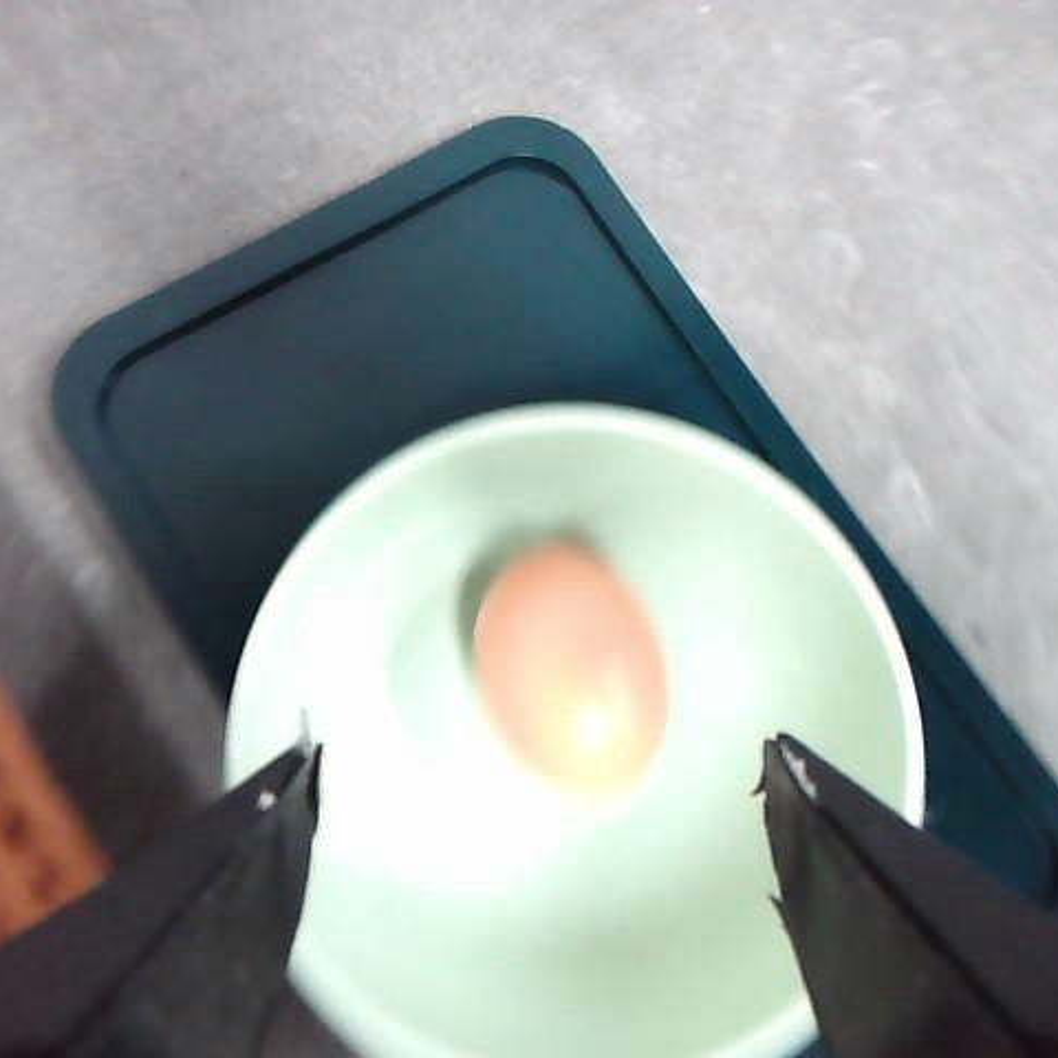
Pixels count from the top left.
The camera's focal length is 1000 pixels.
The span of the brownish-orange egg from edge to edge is 1.8 in.
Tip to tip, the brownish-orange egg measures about 2.5 in.
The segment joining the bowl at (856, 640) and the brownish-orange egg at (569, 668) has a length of 2.6 in.
